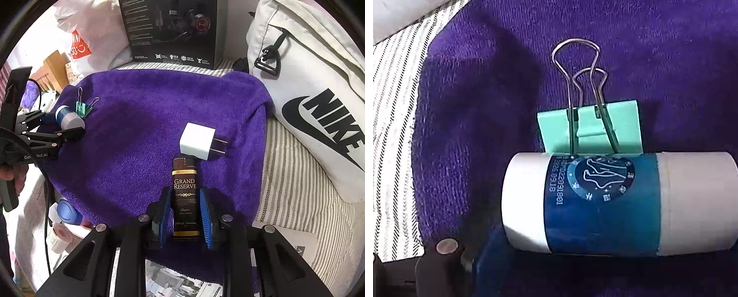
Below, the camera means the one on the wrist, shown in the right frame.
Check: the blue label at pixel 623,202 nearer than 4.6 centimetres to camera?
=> No
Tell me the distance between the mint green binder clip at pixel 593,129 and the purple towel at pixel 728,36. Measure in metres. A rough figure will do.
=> ~0.09 metres
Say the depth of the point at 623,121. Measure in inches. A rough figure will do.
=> 5 inches or so.
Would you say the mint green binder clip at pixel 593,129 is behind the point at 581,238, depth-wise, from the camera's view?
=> Yes
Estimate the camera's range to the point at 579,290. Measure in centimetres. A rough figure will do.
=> It's roughly 11 centimetres from the lens.
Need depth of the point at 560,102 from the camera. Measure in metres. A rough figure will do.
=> Maybe 0.15 metres.
